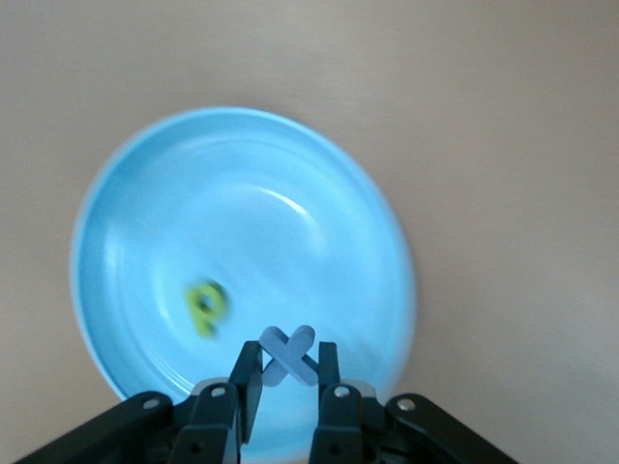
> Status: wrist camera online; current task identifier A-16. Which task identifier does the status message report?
The status message reports task identifier A-16.
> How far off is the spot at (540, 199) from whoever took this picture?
The spot at (540, 199) sits 19.1 cm from the camera.
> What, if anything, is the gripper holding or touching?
The gripper is holding a blue-grey, X-shaped piece between its fingers.
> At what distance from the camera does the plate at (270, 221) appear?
The distance between the camera and the plate at (270, 221) comes out to 21.6 cm.
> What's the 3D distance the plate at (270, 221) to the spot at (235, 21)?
The spot at (235, 21) lies at a distance from the plate at (270, 221) of about 11.7 cm.
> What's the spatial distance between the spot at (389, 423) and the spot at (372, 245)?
Taking depth into account, the spot at (389, 423) and the spot at (372, 245) are 10.4 cm apart.
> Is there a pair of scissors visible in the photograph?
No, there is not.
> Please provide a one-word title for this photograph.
Letters
